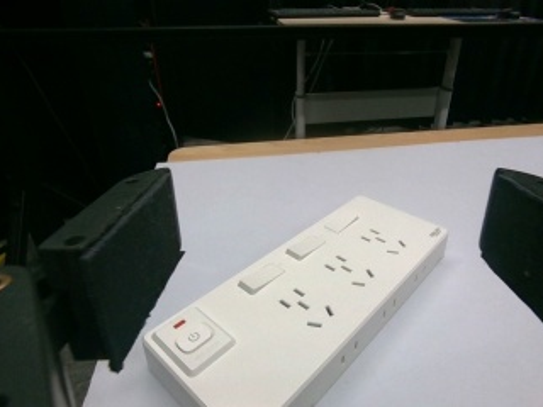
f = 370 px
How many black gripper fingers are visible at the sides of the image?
Two fingers
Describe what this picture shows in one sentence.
A white power strip with sockets and switches lies on a white-covered table between two black gripper fingers, with a dark background behind it.
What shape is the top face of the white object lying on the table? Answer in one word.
Rectangular
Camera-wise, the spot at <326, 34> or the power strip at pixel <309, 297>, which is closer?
The power strip at pixel <309, 297>
